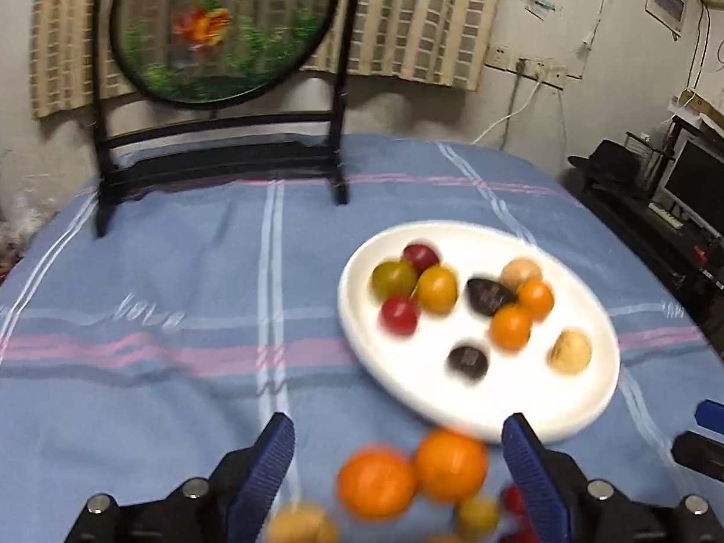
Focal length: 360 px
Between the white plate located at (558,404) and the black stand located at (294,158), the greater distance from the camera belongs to the black stand.
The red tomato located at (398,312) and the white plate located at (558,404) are 15.1 centimeters apart.
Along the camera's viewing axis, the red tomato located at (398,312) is 27.8 centimeters out.
